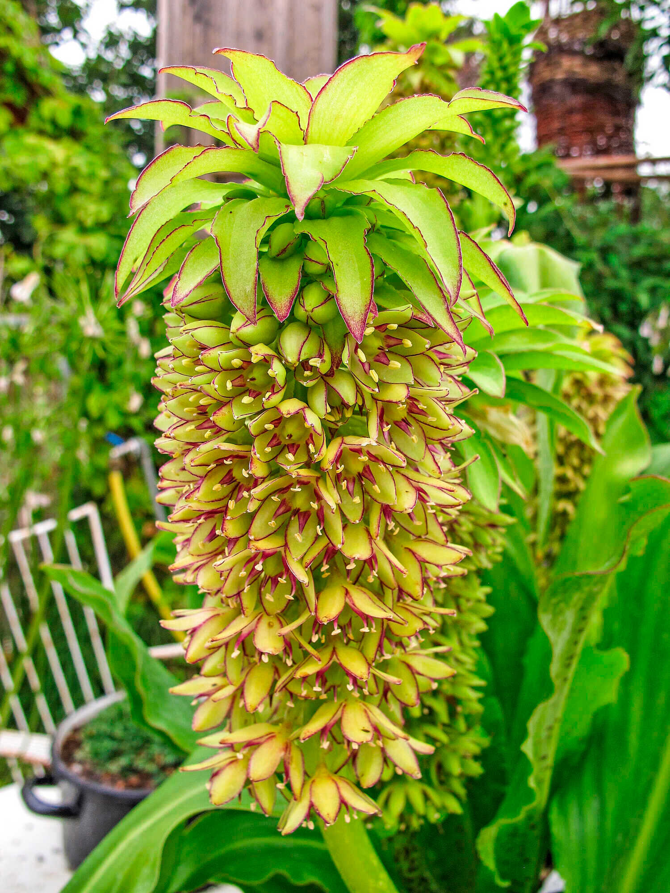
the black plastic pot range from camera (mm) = 804
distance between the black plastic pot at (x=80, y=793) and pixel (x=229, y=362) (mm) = 555
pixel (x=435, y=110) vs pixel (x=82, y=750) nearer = pixel (x=435, y=110)
